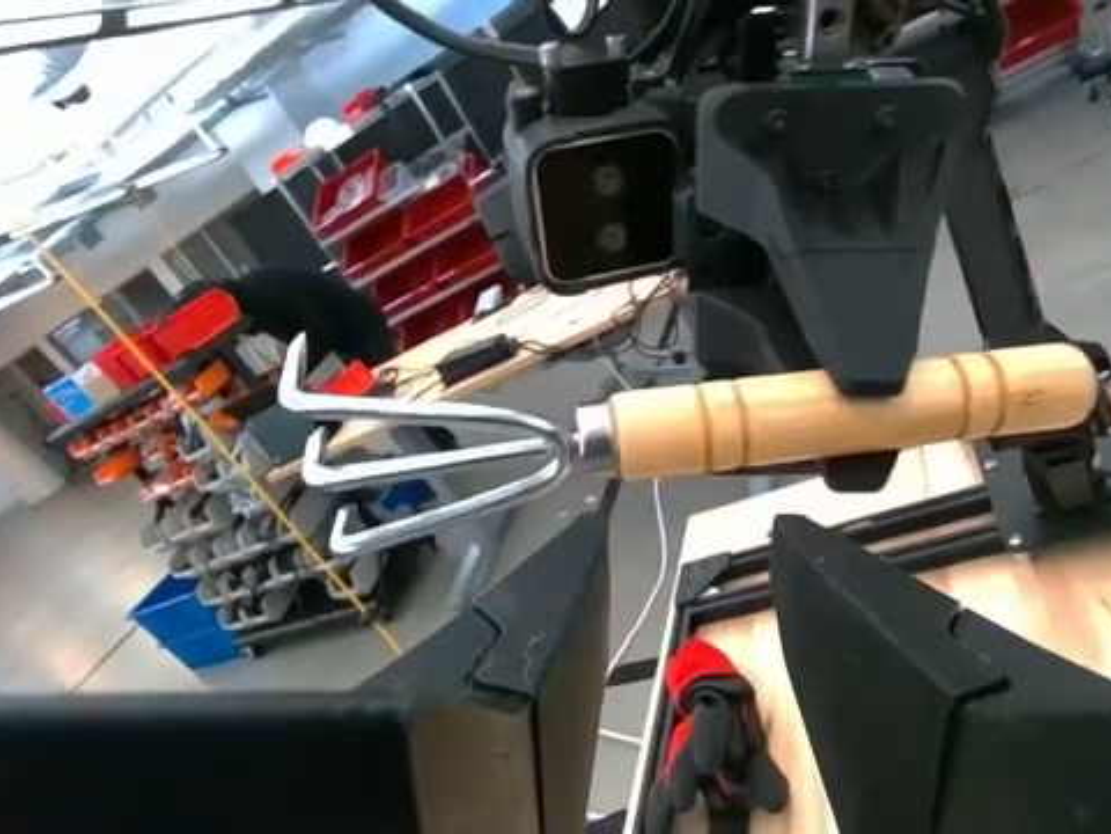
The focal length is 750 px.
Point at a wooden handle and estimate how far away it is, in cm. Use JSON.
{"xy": [755, 420], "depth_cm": 13.6}
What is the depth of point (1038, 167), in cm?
332.8
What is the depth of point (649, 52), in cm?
22.1
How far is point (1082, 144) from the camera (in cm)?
328.6
